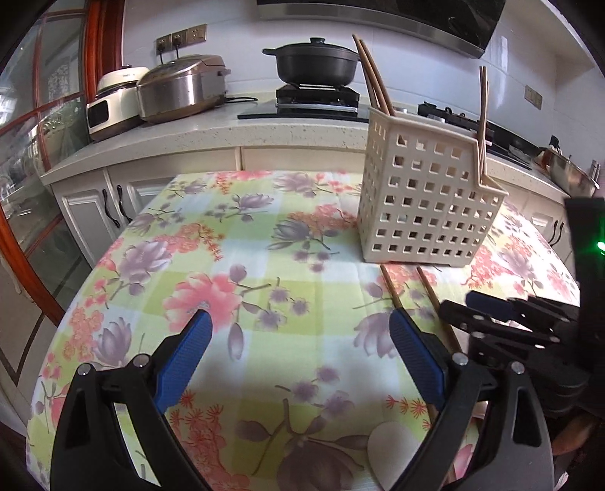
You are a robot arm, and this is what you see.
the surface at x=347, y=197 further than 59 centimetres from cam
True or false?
False.
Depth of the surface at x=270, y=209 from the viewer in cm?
Around 31.7 centimetres.
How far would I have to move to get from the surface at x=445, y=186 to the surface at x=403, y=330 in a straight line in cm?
Around 14.0 centimetres.
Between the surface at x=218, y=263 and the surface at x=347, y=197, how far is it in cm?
Around 21.7 centimetres.
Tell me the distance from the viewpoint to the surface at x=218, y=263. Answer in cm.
Around 23.4 centimetres.
